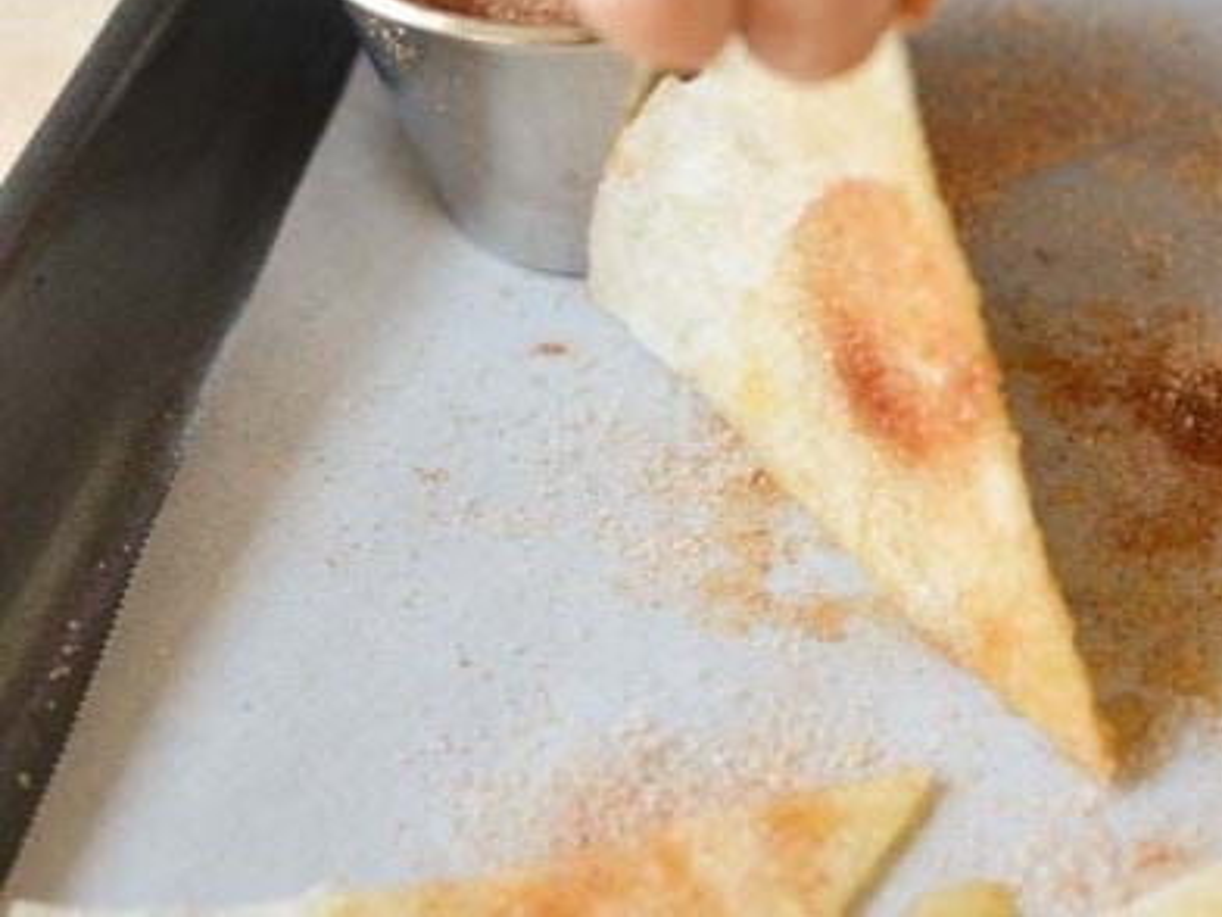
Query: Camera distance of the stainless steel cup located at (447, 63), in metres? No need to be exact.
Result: That's 0.41 metres.
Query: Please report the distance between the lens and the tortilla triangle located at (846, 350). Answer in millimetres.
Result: Roughly 402 millimetres.
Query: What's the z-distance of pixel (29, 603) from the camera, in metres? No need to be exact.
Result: Around 0.39 metres.
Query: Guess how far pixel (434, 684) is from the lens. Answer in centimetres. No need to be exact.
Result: Looks like 39 centimetres.
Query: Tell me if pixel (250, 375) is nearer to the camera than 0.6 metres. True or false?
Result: true
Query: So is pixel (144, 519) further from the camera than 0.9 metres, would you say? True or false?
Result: false
